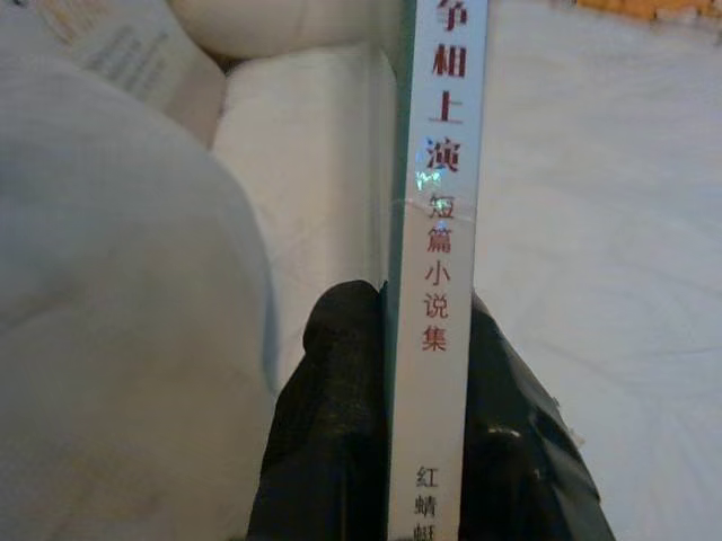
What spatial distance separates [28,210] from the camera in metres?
0.16

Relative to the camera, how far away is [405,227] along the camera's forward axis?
0.06 metres

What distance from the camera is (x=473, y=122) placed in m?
0.06

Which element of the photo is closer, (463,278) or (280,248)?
(463,278)

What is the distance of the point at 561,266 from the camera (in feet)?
1.21

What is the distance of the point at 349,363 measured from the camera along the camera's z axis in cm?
6.8

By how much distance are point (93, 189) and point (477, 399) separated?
189 mm

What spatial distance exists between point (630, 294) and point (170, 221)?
0.31 m

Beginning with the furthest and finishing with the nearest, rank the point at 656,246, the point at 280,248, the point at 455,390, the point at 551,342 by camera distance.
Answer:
the point at 280,248
the point at 656,246
the point at 551,342
the point at 455,390

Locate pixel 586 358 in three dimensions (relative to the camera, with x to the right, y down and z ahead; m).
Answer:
(0.143, 0.057, 0.298)

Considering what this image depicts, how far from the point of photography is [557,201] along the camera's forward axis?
436 mm

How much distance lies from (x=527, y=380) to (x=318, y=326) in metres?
0.03

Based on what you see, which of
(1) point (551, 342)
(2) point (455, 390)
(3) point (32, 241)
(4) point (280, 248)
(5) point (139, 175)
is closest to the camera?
(2) point (455, 390)

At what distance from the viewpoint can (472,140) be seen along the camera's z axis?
6.4 cm

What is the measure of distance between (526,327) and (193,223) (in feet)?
0.75

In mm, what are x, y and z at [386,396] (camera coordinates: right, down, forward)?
(3, 17, 63)

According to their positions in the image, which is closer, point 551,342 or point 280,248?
point 551,342

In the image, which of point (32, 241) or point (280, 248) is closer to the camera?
point (32, 241)

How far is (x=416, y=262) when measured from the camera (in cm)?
6.1

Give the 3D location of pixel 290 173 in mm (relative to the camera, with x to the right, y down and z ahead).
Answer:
(-89, -117, 552)

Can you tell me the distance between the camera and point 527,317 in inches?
13.01

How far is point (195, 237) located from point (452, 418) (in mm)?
195
